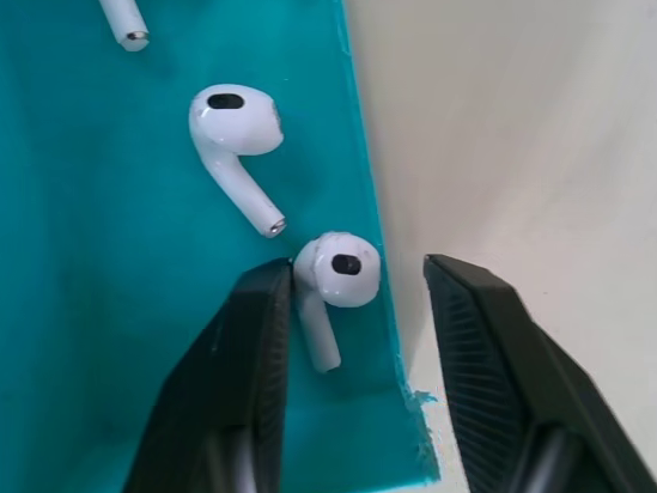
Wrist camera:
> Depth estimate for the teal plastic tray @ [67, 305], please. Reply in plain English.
Close to 0.096 metres.
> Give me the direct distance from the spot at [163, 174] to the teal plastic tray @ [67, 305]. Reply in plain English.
Looks like 0.033 metres.
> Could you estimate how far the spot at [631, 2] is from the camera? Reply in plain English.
About 0.106 metres.
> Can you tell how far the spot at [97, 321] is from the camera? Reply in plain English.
0.100 metres.
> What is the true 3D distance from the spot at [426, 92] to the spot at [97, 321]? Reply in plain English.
0.087 metres
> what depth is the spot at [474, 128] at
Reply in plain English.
Around 0.107 metres.
